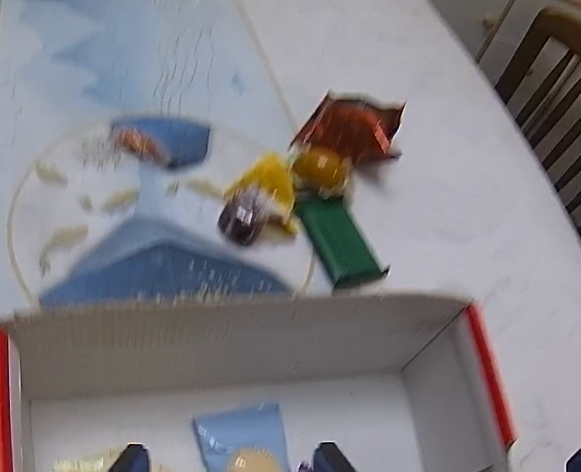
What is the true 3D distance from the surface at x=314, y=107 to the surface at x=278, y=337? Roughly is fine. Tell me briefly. It's about 319 millimetres.
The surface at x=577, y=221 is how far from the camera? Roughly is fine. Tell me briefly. Roughly 1152 millimetres from the viewpoint.
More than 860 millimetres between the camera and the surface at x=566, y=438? No
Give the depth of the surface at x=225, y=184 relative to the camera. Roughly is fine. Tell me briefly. It's roughly 493 millimetres from the lens.
